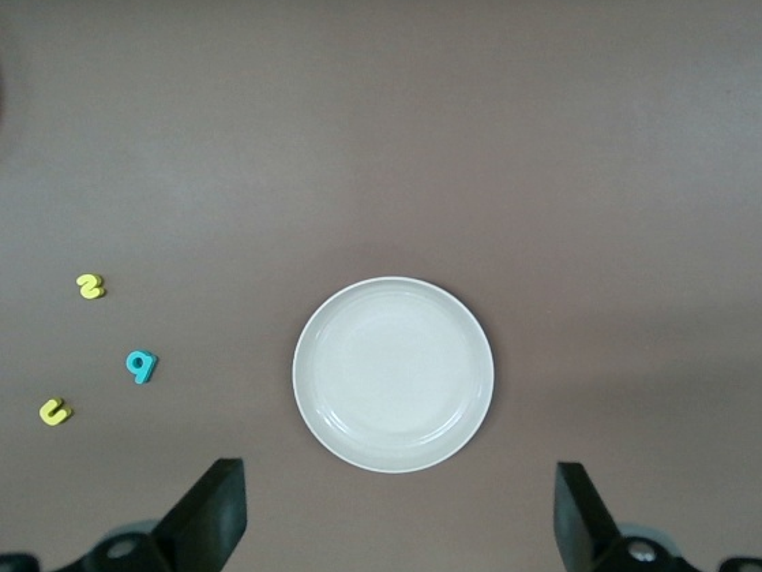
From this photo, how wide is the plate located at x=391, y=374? 19.8 centimetres
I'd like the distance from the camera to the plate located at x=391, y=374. 54.0 centimetres
